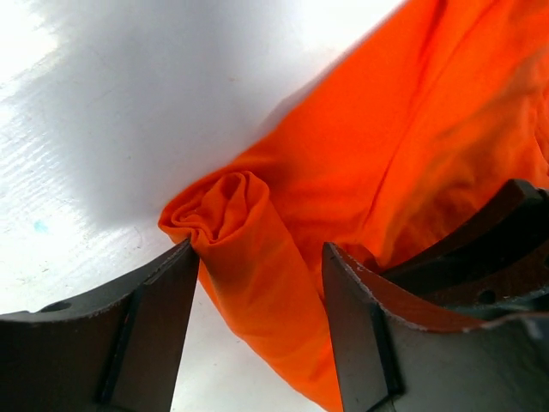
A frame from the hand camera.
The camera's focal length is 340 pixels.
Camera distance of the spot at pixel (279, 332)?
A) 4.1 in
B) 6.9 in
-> B
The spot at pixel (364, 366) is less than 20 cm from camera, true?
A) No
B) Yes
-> B
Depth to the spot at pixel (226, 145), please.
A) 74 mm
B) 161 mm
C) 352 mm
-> B
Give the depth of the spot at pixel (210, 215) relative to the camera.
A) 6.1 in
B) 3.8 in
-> A
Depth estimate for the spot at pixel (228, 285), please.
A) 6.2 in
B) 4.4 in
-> A
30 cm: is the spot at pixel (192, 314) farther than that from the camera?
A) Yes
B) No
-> B
